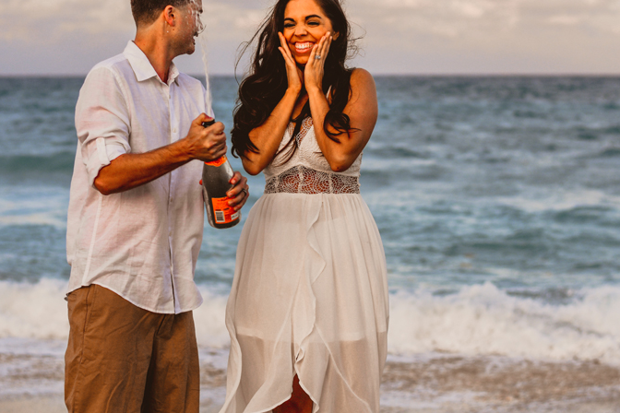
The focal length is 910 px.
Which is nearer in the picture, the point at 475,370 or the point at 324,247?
the point at 324,247

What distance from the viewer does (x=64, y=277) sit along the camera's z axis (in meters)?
9.39

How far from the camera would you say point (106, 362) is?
2.88 meters

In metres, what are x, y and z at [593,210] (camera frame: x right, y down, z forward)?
(4.28, 0.05, 14.04)

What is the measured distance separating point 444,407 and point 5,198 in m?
11.2

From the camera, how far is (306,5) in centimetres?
313

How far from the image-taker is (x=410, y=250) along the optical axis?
11105mm

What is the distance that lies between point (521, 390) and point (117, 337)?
3.56 meters

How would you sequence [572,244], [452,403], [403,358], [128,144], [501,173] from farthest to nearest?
[501,173], [572,244], [403,358], [452,403], [128,144]

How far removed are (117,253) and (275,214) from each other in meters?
0.58

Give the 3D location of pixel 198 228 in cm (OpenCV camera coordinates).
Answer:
(-37, 7, 305)

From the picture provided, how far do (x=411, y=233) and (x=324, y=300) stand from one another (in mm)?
9181

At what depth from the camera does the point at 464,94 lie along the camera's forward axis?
156 feet

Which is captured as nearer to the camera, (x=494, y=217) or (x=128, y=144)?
(x=128, y=144)

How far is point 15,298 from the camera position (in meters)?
8.07

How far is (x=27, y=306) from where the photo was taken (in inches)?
311

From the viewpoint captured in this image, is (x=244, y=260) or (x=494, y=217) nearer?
(x=244, y=260)

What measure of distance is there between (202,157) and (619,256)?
9364 mm

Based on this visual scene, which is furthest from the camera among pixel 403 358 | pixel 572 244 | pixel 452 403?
pixel 572 244

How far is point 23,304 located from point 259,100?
5.41m

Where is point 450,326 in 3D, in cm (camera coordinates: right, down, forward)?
(111, 95, 735)

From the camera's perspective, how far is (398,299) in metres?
8.20

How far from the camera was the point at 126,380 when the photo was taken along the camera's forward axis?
2.92m
